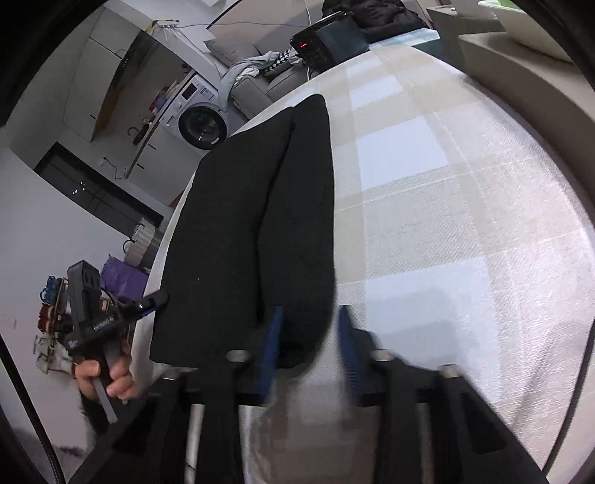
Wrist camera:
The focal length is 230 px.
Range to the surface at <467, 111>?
Around 11.1 cm

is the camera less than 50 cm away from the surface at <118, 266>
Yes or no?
No

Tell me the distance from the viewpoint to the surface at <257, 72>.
Around 116.0 cm

